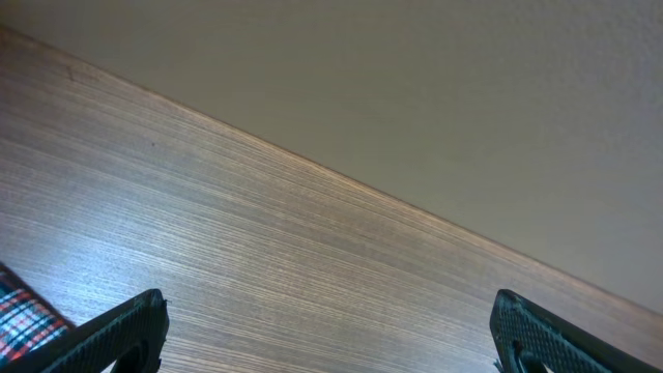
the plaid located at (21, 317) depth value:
0.289 meters
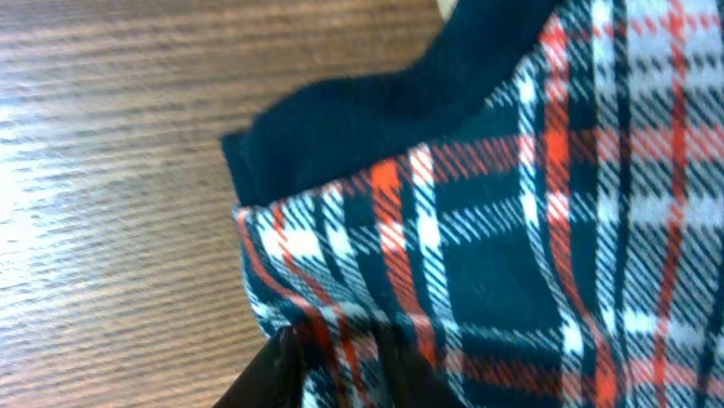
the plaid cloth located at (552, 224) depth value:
0.078 meters
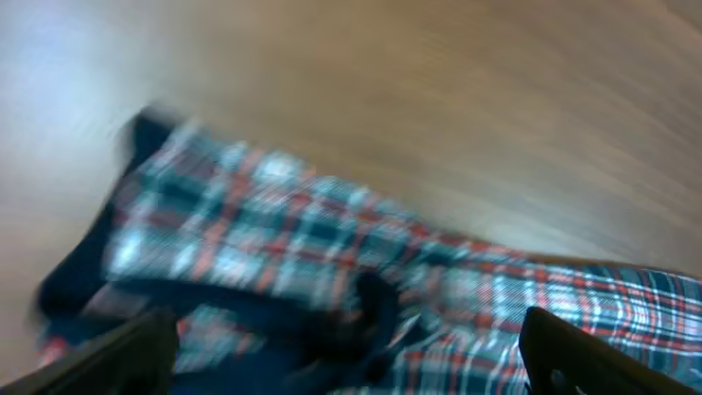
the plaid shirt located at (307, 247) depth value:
0.247 meters
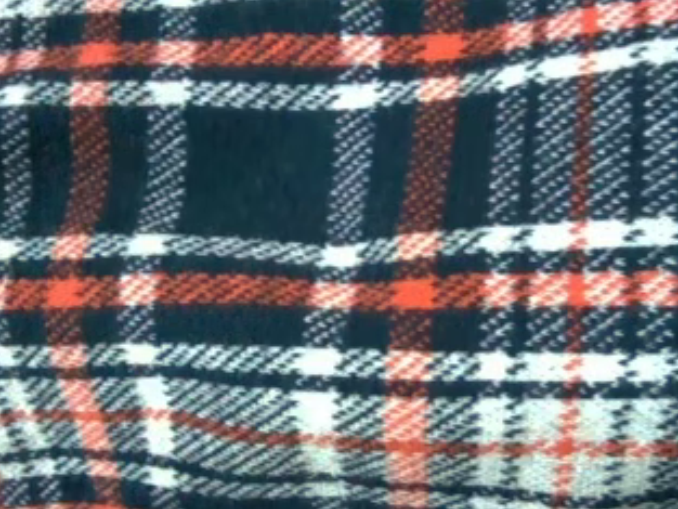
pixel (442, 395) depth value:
0.081 meters
